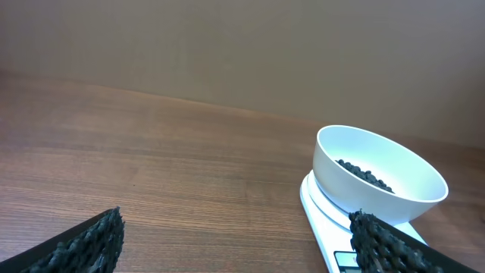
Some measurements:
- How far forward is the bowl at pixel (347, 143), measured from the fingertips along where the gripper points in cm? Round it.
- 28 cm
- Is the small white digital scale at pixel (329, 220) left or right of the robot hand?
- right
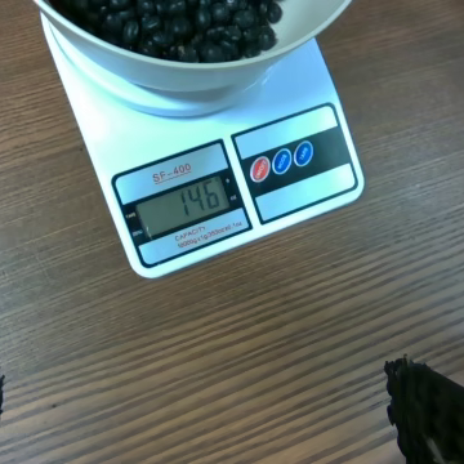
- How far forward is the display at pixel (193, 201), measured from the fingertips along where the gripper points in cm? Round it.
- 15 cm
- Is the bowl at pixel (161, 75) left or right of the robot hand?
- left
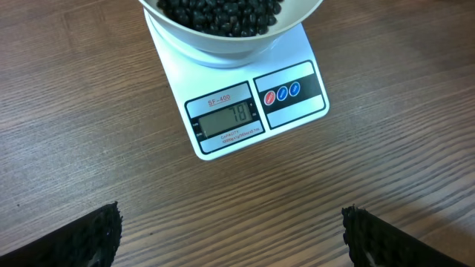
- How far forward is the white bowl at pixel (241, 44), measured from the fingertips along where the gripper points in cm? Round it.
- 11 cm
